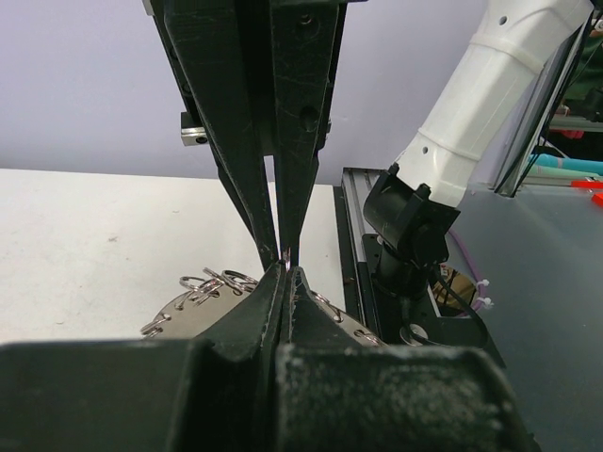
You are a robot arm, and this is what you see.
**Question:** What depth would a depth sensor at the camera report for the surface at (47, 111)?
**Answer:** The surface at (47, 111) sits about 0.638m away.

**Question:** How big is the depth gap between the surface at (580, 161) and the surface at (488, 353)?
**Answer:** 0.418m, approximately.

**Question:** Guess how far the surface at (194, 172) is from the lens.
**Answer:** It's 0.705m away.

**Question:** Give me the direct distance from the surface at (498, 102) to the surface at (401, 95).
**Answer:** That's roughly 0.319m.

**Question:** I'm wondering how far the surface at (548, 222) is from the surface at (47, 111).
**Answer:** The distance is about 0.874m.

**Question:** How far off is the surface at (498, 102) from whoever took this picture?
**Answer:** That's 0.320m.

